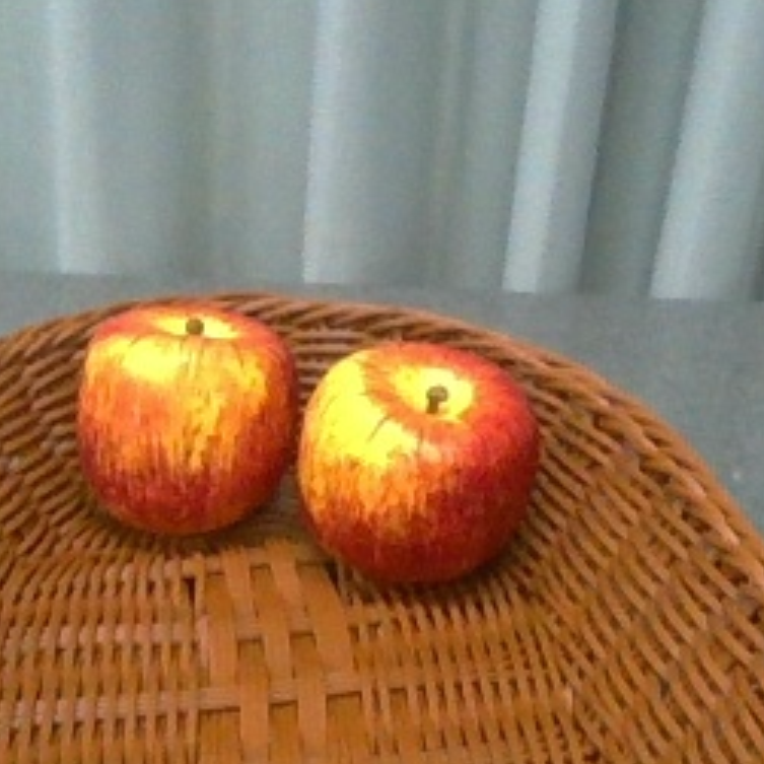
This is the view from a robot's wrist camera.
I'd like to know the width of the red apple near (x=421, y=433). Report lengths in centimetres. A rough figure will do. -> 7 cm or so.
